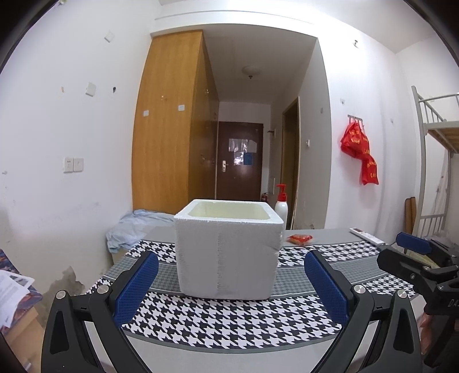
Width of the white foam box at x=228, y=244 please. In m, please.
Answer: 0.173
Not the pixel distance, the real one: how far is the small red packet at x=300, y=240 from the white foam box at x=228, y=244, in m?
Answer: 0.370
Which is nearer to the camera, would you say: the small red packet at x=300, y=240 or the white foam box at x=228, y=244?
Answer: white foam box
